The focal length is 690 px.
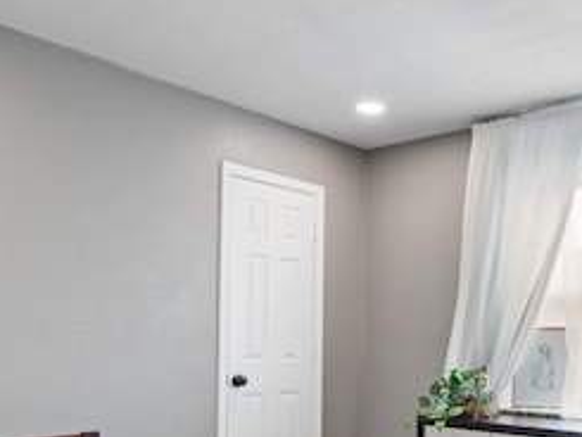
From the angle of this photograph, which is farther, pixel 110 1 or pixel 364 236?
pixel 364 236

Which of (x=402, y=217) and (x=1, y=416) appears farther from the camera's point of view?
(x=402, y=217)

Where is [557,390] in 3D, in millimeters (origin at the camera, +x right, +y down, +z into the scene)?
(1442, 927, 3456)

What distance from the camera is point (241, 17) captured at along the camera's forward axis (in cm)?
302

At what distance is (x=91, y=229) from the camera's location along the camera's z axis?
349 centimetres

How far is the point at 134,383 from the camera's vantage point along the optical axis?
11.5ft

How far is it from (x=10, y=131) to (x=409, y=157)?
2.25m

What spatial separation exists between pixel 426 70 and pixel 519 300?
1.30 metres

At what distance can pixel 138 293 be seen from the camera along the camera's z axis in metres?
3.60

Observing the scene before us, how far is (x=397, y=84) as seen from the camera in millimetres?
3551

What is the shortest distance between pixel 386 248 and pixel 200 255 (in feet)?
4.25

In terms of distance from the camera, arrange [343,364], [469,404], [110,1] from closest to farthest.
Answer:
[110,1] < [469,404] < [343,364]

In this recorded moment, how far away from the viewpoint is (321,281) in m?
4.38

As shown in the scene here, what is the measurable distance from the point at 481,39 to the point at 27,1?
5.80ft

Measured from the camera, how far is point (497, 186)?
3.83 m

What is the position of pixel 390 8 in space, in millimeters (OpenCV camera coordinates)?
(411, -799, 2804)

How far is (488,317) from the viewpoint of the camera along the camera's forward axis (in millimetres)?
3742

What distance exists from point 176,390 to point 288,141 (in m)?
1.61

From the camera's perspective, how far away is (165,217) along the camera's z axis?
374cm

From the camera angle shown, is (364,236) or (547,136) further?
(364,236)

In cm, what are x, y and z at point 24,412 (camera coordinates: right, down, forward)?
(-109, 84, 316)

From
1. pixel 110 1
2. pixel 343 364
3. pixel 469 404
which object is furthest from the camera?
pixel 343 364

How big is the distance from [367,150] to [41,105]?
207 centimetres
